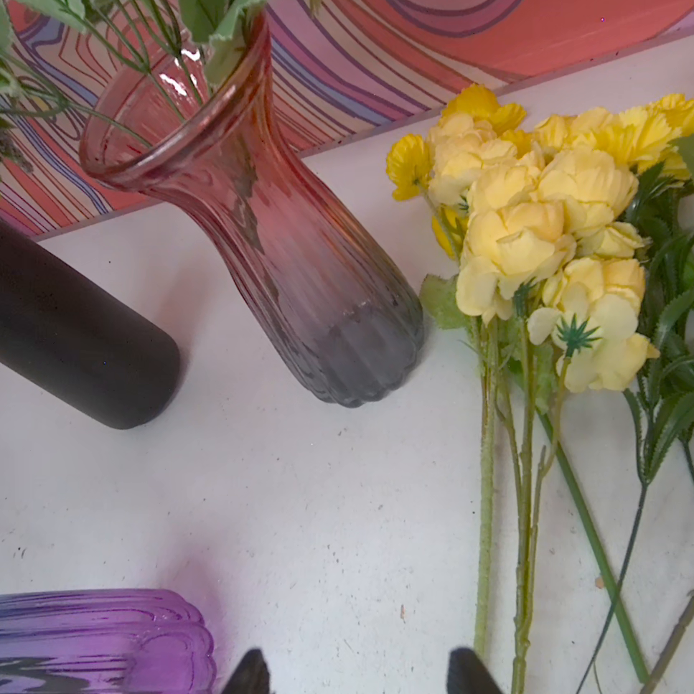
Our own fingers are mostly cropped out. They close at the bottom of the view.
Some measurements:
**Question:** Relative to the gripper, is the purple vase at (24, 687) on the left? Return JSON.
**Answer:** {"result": true}

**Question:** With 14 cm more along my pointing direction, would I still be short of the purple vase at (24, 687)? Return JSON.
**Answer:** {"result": false}

